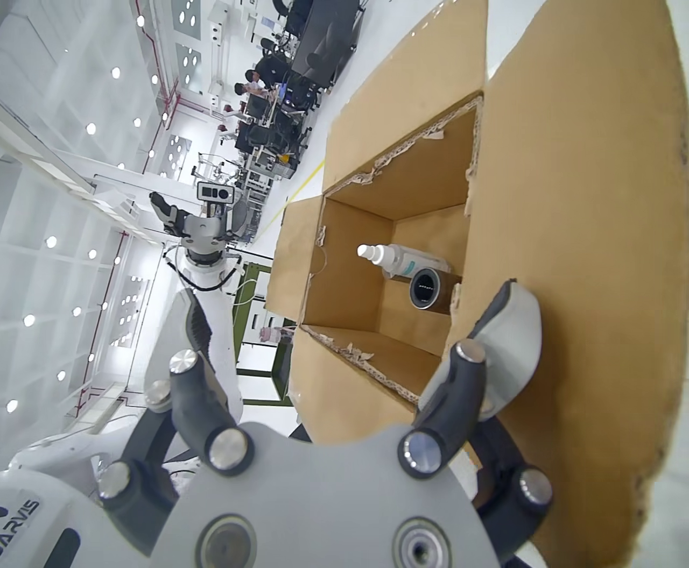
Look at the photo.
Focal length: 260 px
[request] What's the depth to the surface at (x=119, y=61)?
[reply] around 4.344 m
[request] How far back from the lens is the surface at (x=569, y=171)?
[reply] around 0.113 m
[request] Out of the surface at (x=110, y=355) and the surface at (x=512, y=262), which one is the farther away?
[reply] the surface at (x=110, y=355)
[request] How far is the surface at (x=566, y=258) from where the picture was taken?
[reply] around 0.110 m
